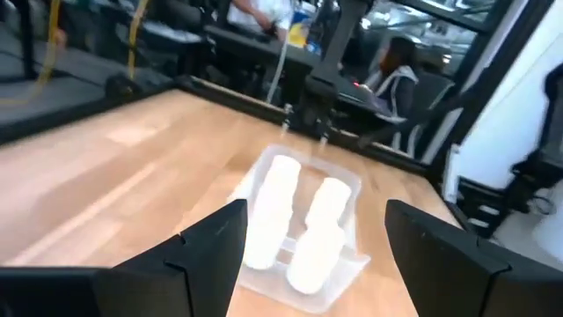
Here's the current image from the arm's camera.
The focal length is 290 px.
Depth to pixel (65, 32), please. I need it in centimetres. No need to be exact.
about 324 cm

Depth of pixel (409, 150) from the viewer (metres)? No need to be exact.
about 0.79 m

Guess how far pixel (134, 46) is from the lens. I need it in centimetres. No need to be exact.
about 208 cm

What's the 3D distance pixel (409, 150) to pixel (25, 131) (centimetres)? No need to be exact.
about 81 cm

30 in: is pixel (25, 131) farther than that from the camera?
no

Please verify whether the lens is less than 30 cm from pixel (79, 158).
no

